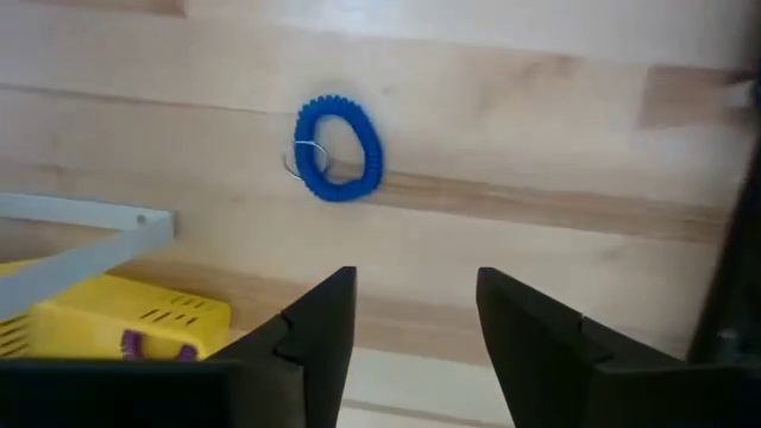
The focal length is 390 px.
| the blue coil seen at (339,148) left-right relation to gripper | left |
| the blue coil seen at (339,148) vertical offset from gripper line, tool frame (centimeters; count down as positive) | -1.6 |
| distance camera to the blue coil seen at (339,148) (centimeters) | 21.1 |
